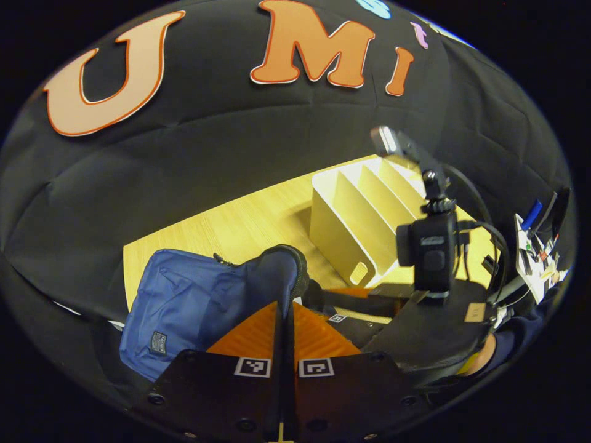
<question>How far is it from the spot at x=138, y=311 over to the blue bag seen at x=182, y=307 in millimeters? Leave out the unit.</question>
<answer>93</answer>
<question>I'd like the distance from the camera to the blue bag seen at x=182, y=307. I need it in millimeters. Leave out the unit.</question>
<answer>269</answer>
<question>Give an estimate of the distance between the spot at x=183, y=231 and the spot at x=301, y=216. I need it in millimeters. Leave out the unit.</question>
<answer>357</answer>
